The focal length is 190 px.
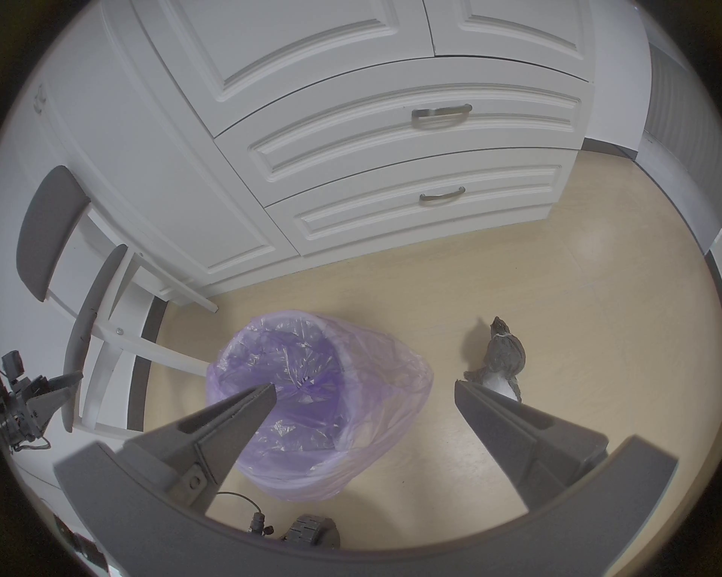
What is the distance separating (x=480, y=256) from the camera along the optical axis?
0.483 metres

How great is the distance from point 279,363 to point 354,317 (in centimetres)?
24.5

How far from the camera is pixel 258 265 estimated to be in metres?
0.568

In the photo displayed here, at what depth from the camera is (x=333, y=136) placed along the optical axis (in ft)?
0.936

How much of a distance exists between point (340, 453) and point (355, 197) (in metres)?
0.440

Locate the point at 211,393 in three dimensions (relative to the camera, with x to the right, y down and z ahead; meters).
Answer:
(-0.212, 0.147, 0.214)

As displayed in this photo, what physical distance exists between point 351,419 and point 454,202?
1.595ft

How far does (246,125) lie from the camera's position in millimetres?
242

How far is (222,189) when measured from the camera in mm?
338

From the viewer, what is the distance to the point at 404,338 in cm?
44.1

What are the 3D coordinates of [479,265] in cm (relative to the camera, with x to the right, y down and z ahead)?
(31.7, -6.5, 47.3)

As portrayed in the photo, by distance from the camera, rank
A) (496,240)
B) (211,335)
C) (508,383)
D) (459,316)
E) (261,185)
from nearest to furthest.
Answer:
(508,383)
(261,185)
(459,316)
(496,240)
(211,335)

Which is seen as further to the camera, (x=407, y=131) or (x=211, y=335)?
(x=211, y=335)

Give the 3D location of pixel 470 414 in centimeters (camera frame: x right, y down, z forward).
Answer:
(5.1, 5.8, 7.4)

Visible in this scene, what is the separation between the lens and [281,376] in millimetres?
290

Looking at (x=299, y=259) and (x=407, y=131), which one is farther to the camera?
(x=299, y=259)

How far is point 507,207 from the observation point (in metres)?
0.431

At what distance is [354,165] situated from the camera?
0.340 m

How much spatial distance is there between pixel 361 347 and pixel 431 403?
0.829 ft

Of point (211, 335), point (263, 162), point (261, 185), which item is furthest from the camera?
point (211, 335)

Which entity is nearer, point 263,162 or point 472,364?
point 263,162

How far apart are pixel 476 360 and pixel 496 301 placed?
0.510 feet

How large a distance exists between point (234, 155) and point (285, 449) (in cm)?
46.7
